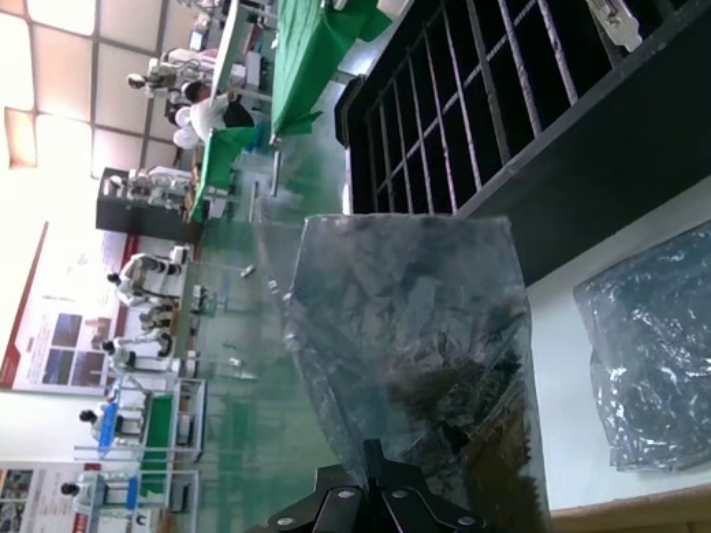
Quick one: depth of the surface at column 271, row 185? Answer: Approximately 199.7 in.
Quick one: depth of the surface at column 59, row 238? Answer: Approximately 291.6 in.
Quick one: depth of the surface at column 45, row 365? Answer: Approximately 265.2 in.
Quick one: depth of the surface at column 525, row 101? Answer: Approximately 20.1 in.
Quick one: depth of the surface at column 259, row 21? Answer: Approximately 218.7 in.
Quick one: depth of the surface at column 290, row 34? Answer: Approximately 78.8 in.
